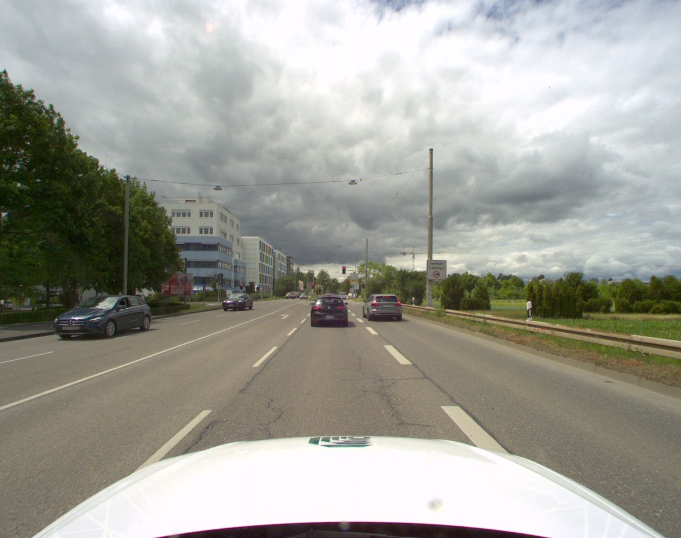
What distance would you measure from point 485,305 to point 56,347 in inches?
1862

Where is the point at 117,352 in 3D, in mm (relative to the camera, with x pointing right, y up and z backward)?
(-6107, -2256, -10048)

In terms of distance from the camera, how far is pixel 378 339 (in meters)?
12.2

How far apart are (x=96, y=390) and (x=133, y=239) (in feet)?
91.8

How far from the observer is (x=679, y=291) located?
50.7 m

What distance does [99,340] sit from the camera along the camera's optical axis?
42.2 feet

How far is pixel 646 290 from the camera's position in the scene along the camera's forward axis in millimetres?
51093

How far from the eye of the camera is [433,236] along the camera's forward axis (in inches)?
968

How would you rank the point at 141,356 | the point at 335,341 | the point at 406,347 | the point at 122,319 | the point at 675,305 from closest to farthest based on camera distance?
1. the point at 141,356
2. the point at 406,347
3. the point at 335,341
4. the point at 122,319
5. the point at 675,305

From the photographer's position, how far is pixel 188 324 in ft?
65.8

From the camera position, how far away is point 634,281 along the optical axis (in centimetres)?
5128

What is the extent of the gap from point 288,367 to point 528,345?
20.1ft

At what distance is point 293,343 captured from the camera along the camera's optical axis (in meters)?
11.6

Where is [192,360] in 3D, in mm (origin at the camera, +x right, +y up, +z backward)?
(-3414, -2083, -8470)

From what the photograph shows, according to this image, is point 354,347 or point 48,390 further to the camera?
point 354,347

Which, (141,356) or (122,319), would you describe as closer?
(141,356)

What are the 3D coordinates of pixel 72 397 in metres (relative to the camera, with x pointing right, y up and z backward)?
(-3.98, -1.89, -5.40)

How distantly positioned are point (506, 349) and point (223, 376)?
7.26 m

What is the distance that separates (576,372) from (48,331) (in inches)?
704

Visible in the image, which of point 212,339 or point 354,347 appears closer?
point 354,347

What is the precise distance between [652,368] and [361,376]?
4644 mm

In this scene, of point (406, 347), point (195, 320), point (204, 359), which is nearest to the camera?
point (204, 359)

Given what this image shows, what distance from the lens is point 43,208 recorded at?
62.0ft
